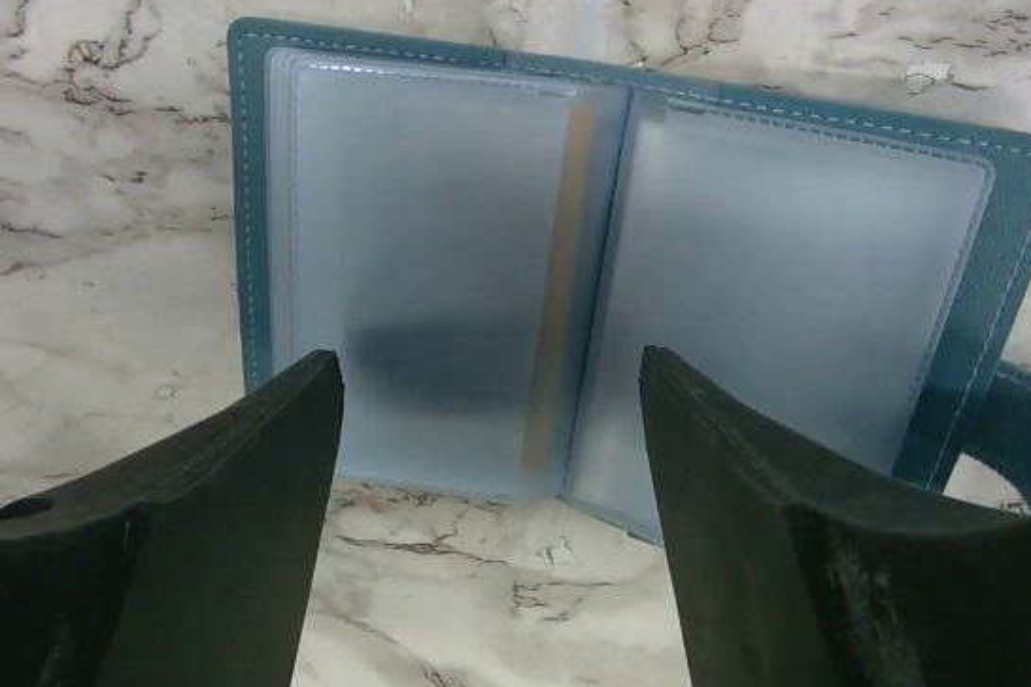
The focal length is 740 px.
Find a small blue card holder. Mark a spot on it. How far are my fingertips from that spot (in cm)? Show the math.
Where the fingertips would meet: pixel (488, 368), depth ≈ 14.9 cm
Small blue card holder: pixel (478, 219), depth ≈ 14.5 cm
Ahead = object depth − fingertip depth = 14.5 − 14.9 = -0.4 cm
Right of the fingertips ≈ -0.2 cm
Down from the fingertips ≈ -2.9 cm
Straight-line distance = √(ahead² + right² + down²) = √((-0.4)² + (-0.2)² + (-2.9)²) = 2.9 cm
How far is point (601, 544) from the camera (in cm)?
19.0
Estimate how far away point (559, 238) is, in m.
0.145
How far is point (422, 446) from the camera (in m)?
0.168
